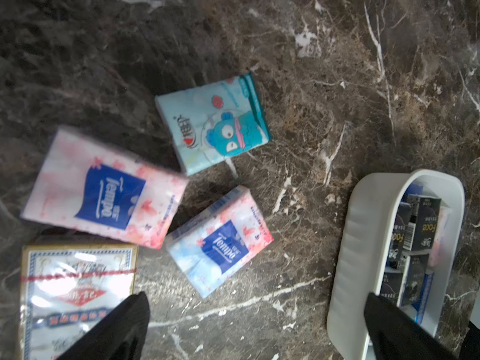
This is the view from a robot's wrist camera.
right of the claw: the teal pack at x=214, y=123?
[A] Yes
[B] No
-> [B] No
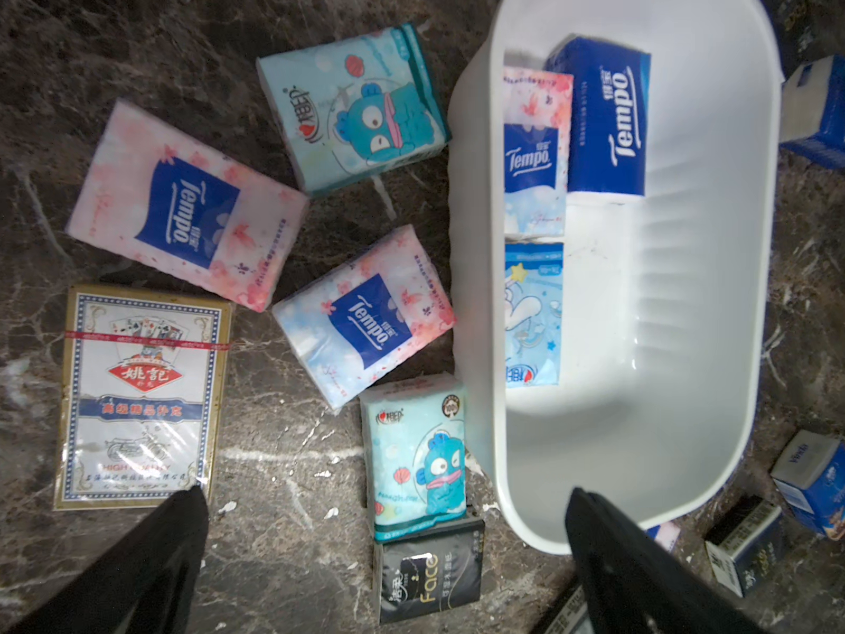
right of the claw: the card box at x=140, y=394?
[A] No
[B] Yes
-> [A] No
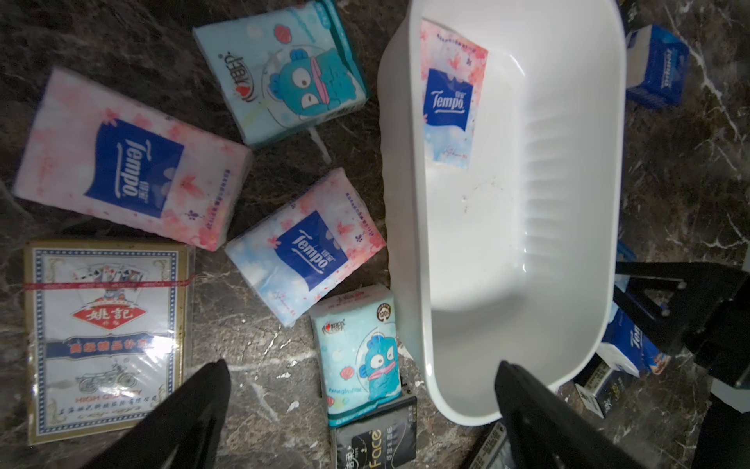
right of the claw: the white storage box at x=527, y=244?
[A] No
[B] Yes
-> [B] Yes
